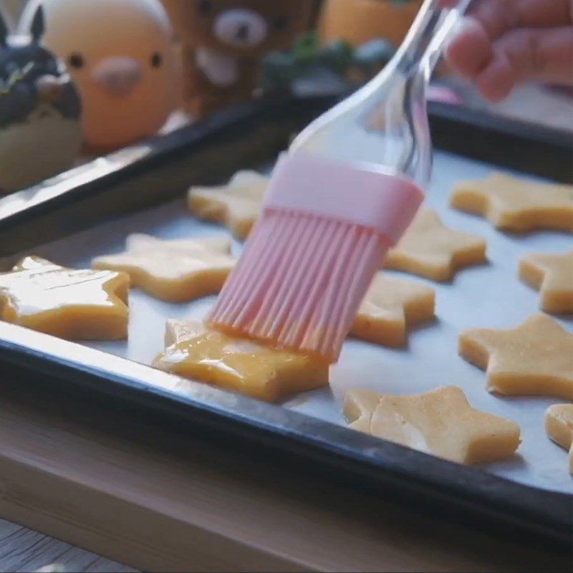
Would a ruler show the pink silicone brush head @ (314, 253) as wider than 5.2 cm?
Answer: no
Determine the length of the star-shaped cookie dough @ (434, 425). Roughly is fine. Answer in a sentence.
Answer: My estimate is 4 cm.
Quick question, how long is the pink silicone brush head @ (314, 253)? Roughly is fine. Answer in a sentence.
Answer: That's around 5 cm.
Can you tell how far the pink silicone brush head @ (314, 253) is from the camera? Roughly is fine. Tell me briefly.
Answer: Close to 38 cm.
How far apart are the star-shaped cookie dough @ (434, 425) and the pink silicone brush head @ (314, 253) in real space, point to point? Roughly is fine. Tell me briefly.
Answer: ~5 cm
